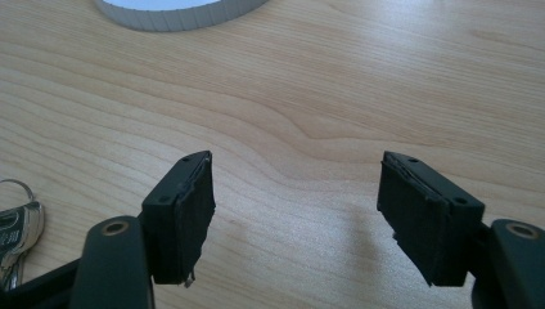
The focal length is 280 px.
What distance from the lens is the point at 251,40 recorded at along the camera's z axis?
183 mm

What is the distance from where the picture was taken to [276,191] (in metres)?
0.131

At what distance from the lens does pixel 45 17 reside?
211 mm

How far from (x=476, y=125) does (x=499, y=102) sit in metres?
0.022

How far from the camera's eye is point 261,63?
6.76 inches

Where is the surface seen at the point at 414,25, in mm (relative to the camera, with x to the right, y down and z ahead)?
(92, -84, 180)

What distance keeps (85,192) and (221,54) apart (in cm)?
11.0

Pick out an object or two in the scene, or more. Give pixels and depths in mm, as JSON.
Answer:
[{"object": "key", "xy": [16, 234], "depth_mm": 116}]

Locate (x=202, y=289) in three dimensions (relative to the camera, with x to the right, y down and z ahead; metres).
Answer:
(-0.028, 0.055, 0.113)

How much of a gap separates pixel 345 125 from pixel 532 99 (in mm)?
100

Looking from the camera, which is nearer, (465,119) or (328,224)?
(328,224)

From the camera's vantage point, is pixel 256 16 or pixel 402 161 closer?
pixel 402 161

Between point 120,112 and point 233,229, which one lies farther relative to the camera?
point 120,112

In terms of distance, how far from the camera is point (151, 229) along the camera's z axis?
0.217 feet

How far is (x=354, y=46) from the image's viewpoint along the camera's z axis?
0.173 meters

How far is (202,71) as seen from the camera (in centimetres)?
17.2

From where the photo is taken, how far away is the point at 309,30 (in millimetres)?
184

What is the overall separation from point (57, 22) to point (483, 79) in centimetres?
28.9
